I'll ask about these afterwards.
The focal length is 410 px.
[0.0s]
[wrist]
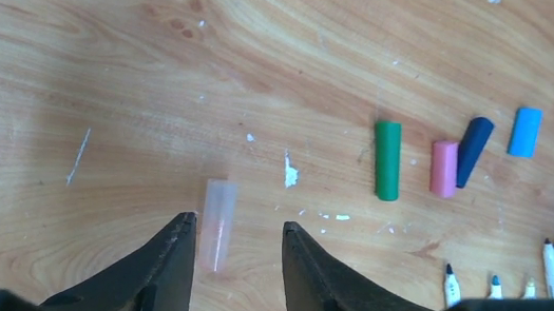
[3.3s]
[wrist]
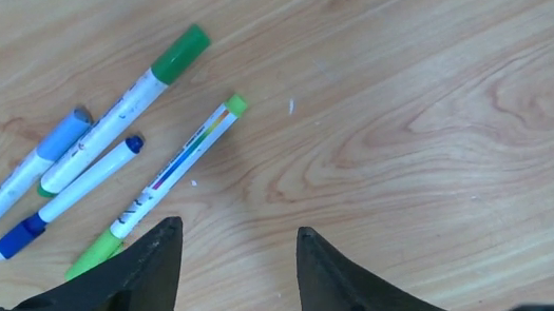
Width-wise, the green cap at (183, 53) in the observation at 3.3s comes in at 1.2 centimetres.
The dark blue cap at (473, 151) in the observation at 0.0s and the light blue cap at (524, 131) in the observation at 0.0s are 5.2 centimetres apart.
